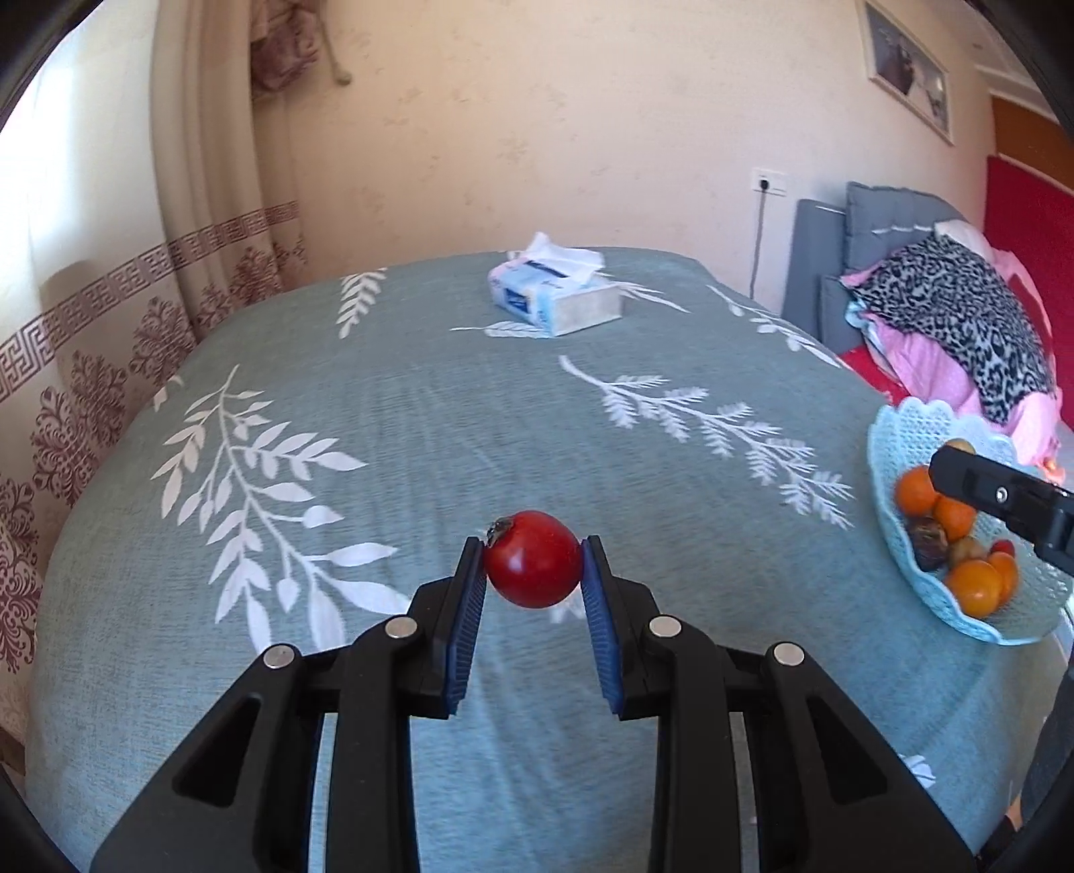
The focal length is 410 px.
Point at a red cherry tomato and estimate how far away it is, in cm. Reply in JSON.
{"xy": [531, 556], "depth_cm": 10.7}
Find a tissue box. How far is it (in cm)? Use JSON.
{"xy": [554, 301], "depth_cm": 37.4}
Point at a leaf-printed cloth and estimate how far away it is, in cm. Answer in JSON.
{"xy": [382, 444], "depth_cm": 28.3}
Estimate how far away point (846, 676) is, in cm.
13.3
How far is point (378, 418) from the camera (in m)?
0.30
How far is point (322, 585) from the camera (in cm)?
19.3
